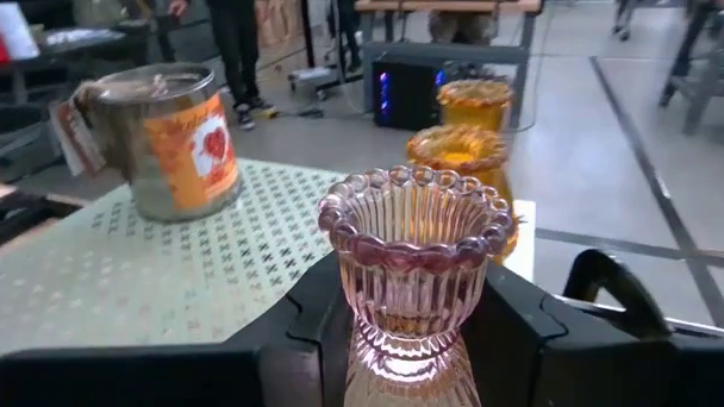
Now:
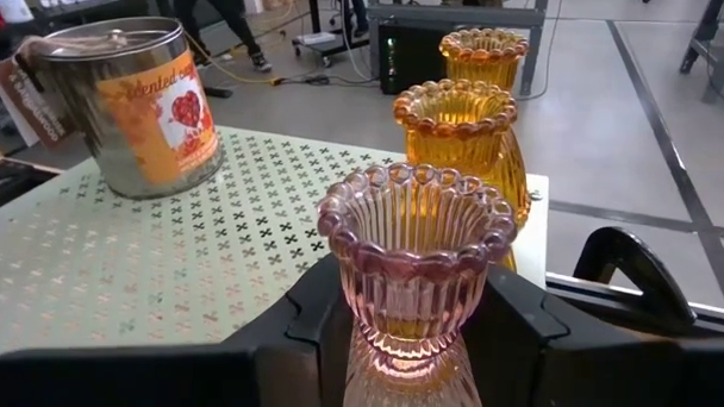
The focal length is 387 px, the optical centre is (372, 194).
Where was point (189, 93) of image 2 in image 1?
[218, 129]
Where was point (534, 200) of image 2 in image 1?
[521, 223]
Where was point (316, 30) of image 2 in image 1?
[311, 65]
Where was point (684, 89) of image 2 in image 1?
[665, 122]
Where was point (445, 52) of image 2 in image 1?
[444, 101]
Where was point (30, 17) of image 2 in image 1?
[35, 53]
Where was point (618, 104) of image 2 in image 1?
[603, 136]
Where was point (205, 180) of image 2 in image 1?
[227, 206]
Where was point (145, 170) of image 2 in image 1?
[177, 197]
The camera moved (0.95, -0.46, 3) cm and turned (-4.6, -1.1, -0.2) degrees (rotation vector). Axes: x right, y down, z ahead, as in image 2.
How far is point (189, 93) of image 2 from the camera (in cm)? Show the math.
Match in image 1: (218, 129)
Lens distortion: small
Corrected for the turn = (218, 129) rotated by (4.6, 1.1, 0.2) degrees = (224, 97)
Disparity in x = 224 − 189 = 35 px
Pixels from centre = 224 − 372 = -148 px
Depth = (focal length × move right − pixels from centre × move ahead) / disparity = (387 × 0.95 − (-148) × 3) / 35 = (367.65 − (-444)) / 35 = 811.65 / 35 = 23.2 cm
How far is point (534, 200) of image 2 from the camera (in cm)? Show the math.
Match in image 1: (521, 223)
Lens distortion: small
Corrected for the turn = (521, 223) rotated by (4.6, 1.1, 0.2) degrees = (529, 193)
Disparity in y = 193 − 200 = -7 px, too small to triangulate
Depth by eye ≈ 22.2 cm
